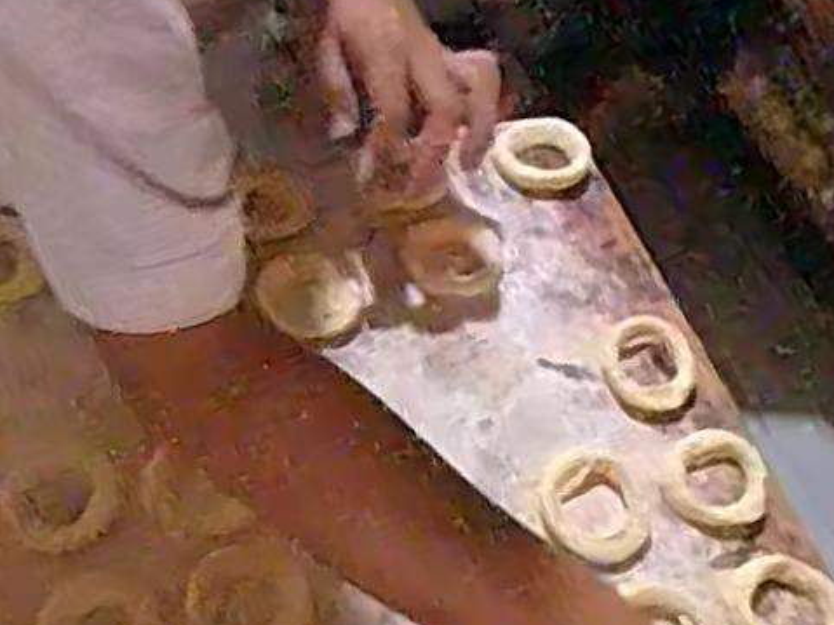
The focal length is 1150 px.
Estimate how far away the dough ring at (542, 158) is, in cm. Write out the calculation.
Opposite edges: (490, 157), (594, 157)
True span ≈ 7.1 cm
Apparent span = 594 − 490 = 104 px
Distance = focal length × true span / apparent span = 1150 × 7.1 / 104 = 78.5 cm
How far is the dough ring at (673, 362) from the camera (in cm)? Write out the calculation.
Opposite edges: (650, 314), (650, 420)
True span ≈ 6.6 cm
Apparent span = 420 − 314 = 106 px
Distance = focal length × true span / apparent span = 1150 × 6.6 / 106 = 71.6 cm
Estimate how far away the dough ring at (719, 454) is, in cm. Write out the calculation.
Opposite edges: (660, 482), (768, 481)
True span ≈ 6.4 cm
Apparent span = √((768 − 660)² + (482 − 481)²) = 108 px
Distance = focal length × true span / apparent span = 1150 × 6.4 / 108 = 68.1 cm
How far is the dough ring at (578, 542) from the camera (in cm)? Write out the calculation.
Opposite edges: (601, 453), (601, 572)
True span ≈ 6.9 cm
Apparent span = 572 − 453 = 119 px
Distance = focal length × true span / apparent span = 1150 × 6.9 / 119 = 66.7 cm
